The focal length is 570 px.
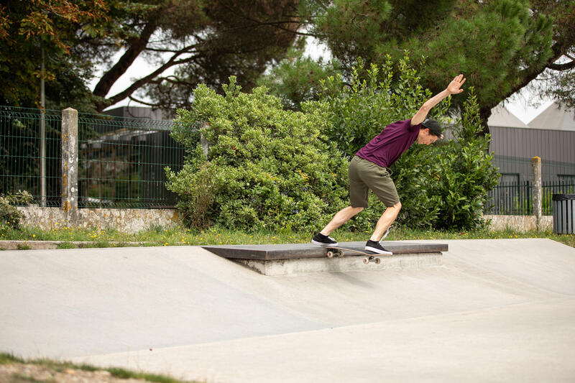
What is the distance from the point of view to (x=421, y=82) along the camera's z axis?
14.3 metres

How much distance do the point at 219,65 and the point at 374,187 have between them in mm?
15267

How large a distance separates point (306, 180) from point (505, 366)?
714cm

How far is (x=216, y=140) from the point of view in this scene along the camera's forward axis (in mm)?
10680

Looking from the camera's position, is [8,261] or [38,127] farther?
[38,127]

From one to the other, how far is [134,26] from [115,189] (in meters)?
10.9

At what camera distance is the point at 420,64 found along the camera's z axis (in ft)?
39.5

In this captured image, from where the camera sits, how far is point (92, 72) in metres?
17.2

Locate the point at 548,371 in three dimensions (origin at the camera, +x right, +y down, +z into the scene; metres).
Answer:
(1.58, 1.09, 3.45)

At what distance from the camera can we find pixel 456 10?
15.5 metres

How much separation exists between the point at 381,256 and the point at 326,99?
19.4ft

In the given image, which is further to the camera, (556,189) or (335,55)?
(556,189)

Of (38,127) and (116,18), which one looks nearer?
(38,127)

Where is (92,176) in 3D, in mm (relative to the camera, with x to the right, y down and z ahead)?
(-3415, -264, 9969)

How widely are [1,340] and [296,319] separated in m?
2.46

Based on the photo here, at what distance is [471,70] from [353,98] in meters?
4.08

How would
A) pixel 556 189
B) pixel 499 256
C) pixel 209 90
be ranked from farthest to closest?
pixel 556 189 → pixel 209 90 → pixel 499 256

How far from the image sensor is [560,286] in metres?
8.11

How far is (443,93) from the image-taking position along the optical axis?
605 cm

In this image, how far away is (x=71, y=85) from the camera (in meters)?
16.5

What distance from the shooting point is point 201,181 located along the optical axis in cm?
1002

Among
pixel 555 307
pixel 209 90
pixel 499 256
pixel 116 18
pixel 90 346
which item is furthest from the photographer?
pixel 116 18

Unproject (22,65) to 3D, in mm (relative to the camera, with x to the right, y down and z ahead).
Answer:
(-6434, -3073, 13836)
